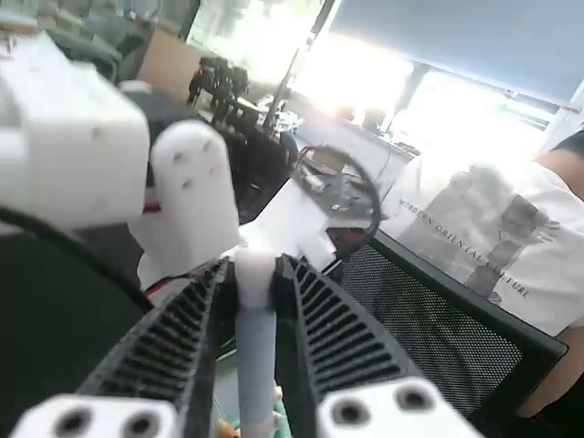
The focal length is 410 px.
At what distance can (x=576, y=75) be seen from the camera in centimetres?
248.2

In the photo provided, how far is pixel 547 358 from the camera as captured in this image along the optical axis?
0.52 m

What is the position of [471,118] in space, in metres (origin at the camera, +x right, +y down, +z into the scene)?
(1.311, -0.675, 2.955)

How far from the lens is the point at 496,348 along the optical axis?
21.83 inches

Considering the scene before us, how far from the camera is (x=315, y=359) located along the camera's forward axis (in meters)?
0.09

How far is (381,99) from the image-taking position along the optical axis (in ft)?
10.65

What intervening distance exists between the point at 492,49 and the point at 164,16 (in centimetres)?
227.2

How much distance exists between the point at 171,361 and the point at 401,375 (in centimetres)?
4.8

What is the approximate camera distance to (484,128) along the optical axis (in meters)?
2.91

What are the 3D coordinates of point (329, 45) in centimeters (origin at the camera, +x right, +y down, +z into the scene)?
(34.8, -135.4, 334.7)

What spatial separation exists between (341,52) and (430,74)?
720 millimetres

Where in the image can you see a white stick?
(256, 339)

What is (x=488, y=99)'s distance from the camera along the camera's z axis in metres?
2.87

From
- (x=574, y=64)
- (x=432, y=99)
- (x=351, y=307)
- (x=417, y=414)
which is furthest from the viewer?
(x=432, y=99)

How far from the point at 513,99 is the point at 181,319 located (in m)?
3.17

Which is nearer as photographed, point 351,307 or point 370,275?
point 351,307

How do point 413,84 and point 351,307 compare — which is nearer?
point 351,307

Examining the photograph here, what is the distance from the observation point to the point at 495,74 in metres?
2.77
